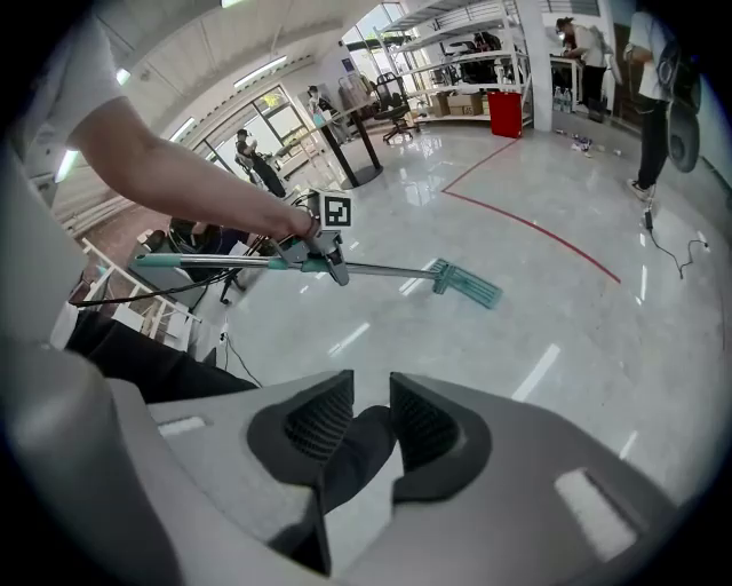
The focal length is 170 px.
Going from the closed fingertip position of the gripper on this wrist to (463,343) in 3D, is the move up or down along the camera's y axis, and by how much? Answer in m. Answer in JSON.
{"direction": "down", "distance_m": 0.139}

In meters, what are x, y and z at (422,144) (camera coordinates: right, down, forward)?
(0.652, -1.752, 1.629)

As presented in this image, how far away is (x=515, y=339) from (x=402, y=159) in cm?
193.2

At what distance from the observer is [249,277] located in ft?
5.24

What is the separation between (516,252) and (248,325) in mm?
1778

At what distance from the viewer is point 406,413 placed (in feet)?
0.29

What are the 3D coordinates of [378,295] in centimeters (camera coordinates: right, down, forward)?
(5.3, 1.5, 85.7)

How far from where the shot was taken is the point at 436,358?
1.988 ft

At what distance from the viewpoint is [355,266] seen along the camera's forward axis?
1.280 ft

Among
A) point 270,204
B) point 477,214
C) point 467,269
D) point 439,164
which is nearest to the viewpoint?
point 270,204

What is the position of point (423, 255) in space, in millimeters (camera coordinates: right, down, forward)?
(291, -192, 861)

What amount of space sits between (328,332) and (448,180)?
1.35 metres

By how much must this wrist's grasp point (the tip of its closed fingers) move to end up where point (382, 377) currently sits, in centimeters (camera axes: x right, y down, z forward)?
(6.8, 28.6, 54.8)

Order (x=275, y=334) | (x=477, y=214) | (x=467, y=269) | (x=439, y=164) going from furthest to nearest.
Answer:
(x=439, y=164) → (x=275, y=334) → (x=477, y=214) → (x=467, y=269)

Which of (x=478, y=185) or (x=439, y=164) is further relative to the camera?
(x=439, y=164)

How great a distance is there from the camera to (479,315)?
0.61m

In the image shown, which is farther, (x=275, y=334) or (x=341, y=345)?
(x=275, y=334)

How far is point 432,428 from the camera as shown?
2.56 inches

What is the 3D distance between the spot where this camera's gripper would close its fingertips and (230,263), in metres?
0.30

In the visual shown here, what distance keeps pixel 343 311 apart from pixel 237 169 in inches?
194.07

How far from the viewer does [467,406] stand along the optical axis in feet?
0.20

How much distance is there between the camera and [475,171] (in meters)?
1.05

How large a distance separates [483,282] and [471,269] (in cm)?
8.3

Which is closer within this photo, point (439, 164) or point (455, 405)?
point (455, 405)

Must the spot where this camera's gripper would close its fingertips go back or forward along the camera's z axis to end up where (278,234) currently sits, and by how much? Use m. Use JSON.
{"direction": "forward", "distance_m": 0.162}

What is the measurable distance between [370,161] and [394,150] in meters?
0.39

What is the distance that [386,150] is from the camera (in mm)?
1928
